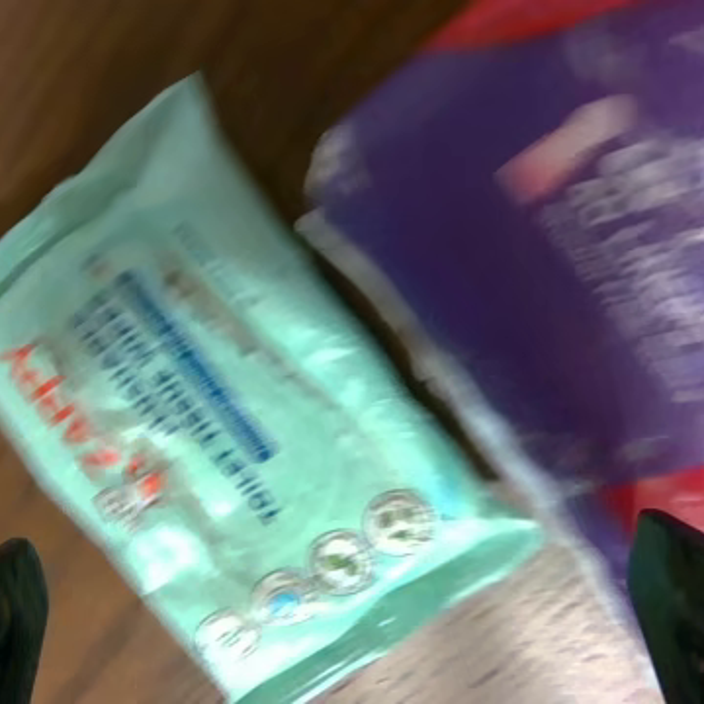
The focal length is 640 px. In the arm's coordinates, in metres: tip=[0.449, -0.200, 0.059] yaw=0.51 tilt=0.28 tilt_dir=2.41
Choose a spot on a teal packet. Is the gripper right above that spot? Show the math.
Teal packet: at (218, 429)
Spot straight below the gripper: (338, 480)
Error right in the picture ≈ -0.026 m
Error up in the picture ≈ 0.011 m
Picture right, in the arm's axes = (cos(yaw), sin(yaw)) = (cos(0.51), sin(0.51)) = (0.873, 0.488)
Picture up, in the arm's axes = (-sin(yaw), cos(yaw)) = (-0.488, 0.873)
Move = error right × picture right + error up × picture up = -0.026 × (0.873, 0.488) + 0.011 × (-0.488, 0.873) = (-0.028, -0.003) m
Target = tip + move = (0.449, -0.200) + (-0.028, -0.003) = (0.421, -0.203) m
Distance to move = √((-0.028)² + (-0.003)²) = 0.028 m
Lined up (within 0.02 m)? 0.028 ≥ 0.02, so no
